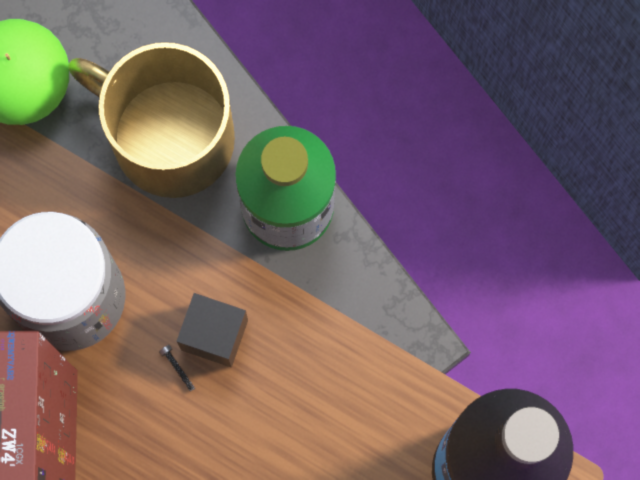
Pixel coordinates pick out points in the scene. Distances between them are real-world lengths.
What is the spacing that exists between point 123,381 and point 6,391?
21.3 centimetres

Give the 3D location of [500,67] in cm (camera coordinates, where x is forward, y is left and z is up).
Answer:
(219.5, -19.9, 19.0)

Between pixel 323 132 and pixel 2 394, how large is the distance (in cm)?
115.3

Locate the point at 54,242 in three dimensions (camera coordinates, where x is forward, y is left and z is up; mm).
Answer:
(1298, 173, -2)

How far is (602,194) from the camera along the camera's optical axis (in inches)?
85.65

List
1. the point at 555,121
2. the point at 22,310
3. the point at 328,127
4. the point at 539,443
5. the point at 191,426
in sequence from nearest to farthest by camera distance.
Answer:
the point at 539,443, the point at 22,310, the point at 191,426, the point at 555,121, the point at 328,127

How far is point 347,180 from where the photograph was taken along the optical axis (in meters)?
2.306

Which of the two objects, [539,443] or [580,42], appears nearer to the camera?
[539,443]

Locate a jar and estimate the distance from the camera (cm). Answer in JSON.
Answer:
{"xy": [60, 280], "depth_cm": 129.3}

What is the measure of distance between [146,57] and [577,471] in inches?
16.40

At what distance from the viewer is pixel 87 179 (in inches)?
56.49

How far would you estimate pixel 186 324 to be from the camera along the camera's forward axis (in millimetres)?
1365

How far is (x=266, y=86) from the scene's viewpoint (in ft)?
7.633

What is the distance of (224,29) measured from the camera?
7.673 ft

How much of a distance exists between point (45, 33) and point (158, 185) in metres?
0.134

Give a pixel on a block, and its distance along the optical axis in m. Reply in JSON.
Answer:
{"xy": [212, 330], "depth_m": 1.364}

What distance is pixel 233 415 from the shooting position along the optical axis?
140.4 centimetres

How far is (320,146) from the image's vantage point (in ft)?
4.356

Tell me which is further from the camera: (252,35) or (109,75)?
(252,35)
